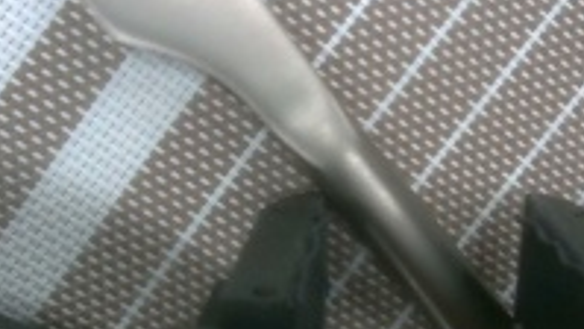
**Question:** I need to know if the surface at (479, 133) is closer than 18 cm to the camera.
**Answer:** Yep

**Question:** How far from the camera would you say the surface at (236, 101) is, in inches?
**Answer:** 4.1 in

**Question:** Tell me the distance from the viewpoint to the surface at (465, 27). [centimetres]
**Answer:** 10.5 cm

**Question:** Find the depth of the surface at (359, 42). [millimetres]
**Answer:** 104 mm

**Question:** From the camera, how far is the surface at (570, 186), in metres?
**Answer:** 0.110 m

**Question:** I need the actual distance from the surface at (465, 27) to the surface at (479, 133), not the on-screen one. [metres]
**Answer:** 0.018 m

